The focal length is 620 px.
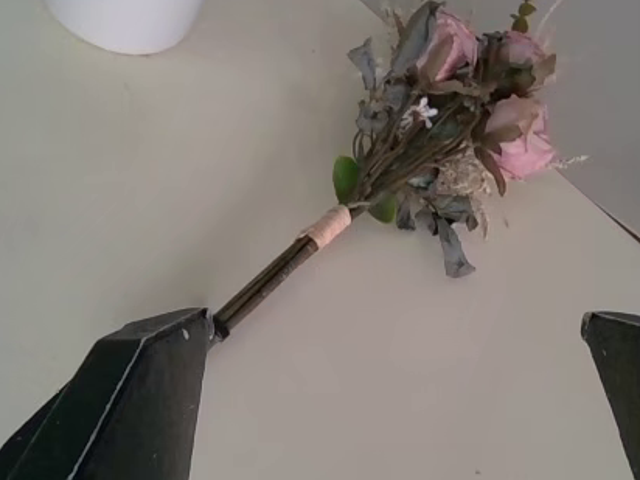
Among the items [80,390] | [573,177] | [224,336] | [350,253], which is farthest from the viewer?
[573,177]

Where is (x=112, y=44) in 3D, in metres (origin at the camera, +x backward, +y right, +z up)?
(-0.306, -0.100, 0.095)

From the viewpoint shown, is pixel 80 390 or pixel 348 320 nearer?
pixel 80 390

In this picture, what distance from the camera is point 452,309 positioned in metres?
0.35

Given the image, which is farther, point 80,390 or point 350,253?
point 350,253

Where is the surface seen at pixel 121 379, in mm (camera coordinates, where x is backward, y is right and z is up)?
(-70, -22, -16)

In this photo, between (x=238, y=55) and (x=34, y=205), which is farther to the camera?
(x=238, y=55)

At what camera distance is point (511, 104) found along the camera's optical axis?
0.996 feet

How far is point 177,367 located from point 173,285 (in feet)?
0.65

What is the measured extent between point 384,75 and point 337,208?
0.07 m

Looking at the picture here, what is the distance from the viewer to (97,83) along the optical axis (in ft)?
1.02

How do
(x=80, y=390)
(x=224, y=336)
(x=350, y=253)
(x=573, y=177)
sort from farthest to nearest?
1. (x=573, y=177)
2. (x=350, y=253)
3. (x=224, y=336)
4. (x=80, y=390)

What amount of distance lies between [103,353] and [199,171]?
248mm

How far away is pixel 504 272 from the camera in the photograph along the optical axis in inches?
15.07

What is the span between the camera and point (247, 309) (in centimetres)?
27.4

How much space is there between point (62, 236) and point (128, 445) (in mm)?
222

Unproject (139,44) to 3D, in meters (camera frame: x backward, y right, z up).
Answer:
(-0.305, -0.087, 0.095)

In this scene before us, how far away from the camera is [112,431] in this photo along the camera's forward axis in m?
0.07

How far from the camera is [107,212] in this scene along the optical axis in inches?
11.16

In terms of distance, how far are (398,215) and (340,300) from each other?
0.204ft

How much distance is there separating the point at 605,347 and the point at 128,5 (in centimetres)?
26.2

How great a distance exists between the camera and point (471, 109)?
0.30m

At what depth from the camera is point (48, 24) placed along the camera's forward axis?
314mm
